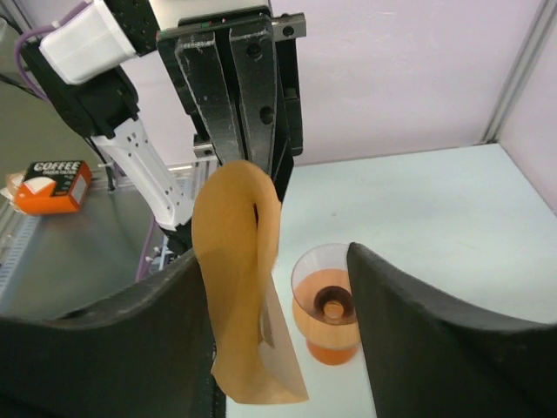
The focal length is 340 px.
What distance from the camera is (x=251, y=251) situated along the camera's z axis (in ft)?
0.418

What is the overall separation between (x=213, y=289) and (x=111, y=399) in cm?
6.5

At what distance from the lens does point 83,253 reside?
76.7 centimetres

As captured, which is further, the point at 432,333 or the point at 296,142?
the point at 296,142

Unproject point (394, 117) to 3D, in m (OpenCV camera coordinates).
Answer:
(0.290, -0.240, 0.874)

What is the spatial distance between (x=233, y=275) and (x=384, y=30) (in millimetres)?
740

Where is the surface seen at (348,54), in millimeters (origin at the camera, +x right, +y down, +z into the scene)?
(145, -343, 742)

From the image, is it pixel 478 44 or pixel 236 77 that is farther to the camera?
pixel 478 44

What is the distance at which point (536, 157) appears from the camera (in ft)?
2.529

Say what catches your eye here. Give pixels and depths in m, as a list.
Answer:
- orange coffee box [52, 185]: 0.835 m
- filter [235, 286]: 0.129 m

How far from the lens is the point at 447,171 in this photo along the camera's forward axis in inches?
32.74

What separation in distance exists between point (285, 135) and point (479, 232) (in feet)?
2.109

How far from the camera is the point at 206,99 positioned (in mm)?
181

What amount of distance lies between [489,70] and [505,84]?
0.065 m

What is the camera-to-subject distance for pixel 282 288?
0.667 metres

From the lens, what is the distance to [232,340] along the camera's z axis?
0.440ft

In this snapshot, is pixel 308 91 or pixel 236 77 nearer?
pixel 236 77

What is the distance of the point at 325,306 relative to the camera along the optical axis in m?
0.503
